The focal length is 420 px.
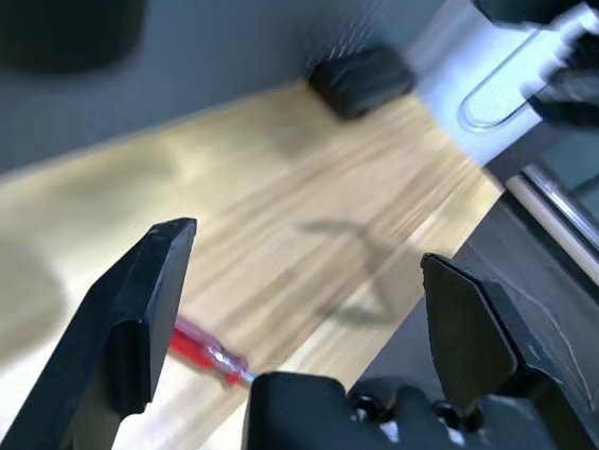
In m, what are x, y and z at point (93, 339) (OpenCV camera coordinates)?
(-0.035, 0.020, 0.070)

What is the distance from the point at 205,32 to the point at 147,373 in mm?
289

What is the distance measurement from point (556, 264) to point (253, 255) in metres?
1.820

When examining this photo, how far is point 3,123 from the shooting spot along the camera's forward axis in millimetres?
240

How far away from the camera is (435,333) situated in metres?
0.118

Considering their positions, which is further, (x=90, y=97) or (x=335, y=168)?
(x=335, y=168)

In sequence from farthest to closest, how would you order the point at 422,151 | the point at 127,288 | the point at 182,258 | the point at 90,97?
the point at 422,151, the point at 90,97, the point at 182,258, the point at 127,288

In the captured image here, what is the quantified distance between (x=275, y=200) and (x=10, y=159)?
228mm

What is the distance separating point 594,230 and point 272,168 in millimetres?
1926

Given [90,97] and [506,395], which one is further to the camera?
[90,97]

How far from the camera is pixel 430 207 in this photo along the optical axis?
0.541 metres

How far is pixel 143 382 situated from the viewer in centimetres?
8.4

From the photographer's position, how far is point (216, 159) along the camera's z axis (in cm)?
42.1

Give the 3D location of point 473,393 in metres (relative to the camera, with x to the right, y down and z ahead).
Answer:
(0.039, 0.038, 0.094)

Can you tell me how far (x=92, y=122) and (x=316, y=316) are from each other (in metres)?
0.236

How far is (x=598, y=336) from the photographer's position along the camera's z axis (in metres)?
1.662

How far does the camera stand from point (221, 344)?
0.314 metres

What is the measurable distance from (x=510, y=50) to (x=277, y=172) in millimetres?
630

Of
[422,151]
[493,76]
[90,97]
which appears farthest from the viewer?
[493,76]

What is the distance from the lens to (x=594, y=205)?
6.186 ft

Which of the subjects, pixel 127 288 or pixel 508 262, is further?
pixel 508 262

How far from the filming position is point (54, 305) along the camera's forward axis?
286 millimetres

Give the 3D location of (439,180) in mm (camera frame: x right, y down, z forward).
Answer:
(190, -60, 582)
